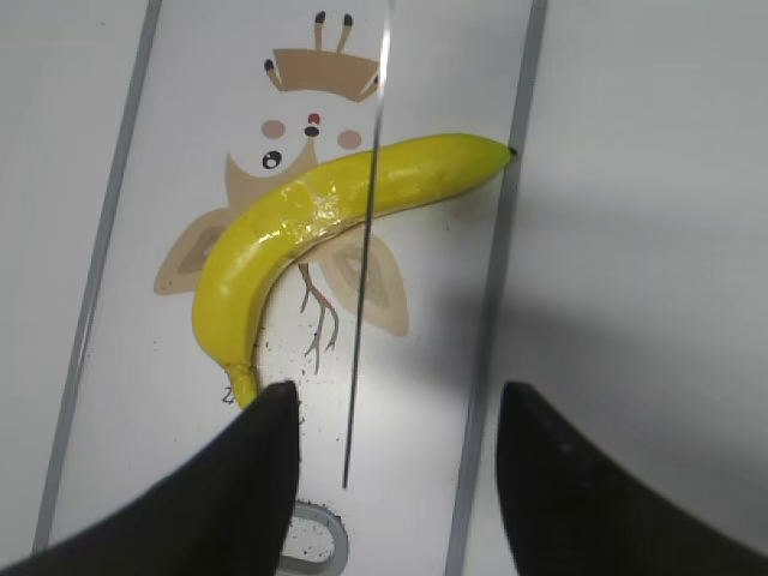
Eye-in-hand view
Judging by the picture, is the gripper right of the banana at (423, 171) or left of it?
left
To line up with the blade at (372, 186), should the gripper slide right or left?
left
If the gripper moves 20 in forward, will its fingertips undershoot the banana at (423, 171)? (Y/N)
N
